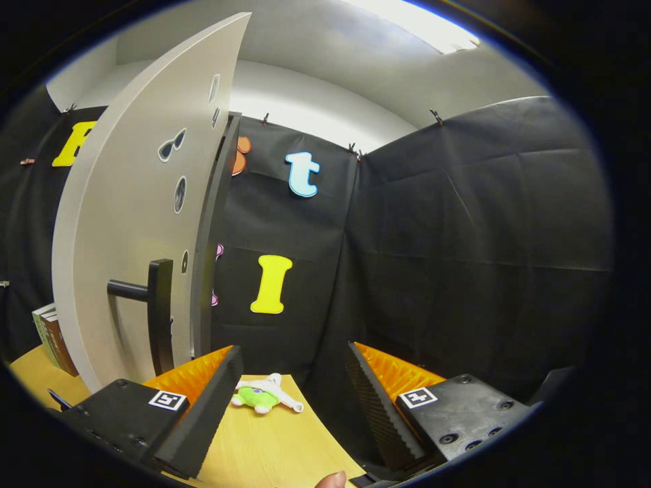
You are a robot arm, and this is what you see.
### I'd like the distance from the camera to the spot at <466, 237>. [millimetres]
617 mm.

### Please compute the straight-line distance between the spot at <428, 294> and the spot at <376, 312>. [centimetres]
27.7 cm.

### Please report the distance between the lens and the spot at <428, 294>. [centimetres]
69.8 cm.

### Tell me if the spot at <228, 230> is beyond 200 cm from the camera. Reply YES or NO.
NO.

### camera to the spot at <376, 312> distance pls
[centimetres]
89.3 cm.

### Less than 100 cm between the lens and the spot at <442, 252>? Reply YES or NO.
YES.

